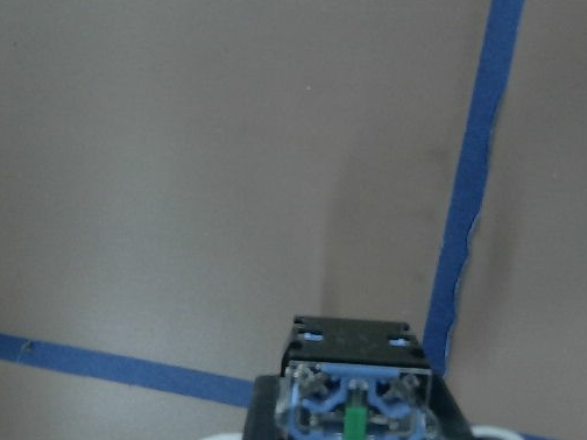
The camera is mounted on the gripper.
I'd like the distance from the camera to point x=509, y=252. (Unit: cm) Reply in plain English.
Approximately 17.3 centimeters.
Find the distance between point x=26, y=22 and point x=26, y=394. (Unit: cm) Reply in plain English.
roughly 13.0 centimeters
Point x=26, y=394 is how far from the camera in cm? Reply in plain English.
19.6 centimeters, roughly.
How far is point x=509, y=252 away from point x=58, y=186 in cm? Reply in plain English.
About 15.2 centimeters apart.
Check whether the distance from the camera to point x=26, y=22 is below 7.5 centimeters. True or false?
false
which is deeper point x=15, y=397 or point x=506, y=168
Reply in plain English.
Point x=15, y=397 is more distant.
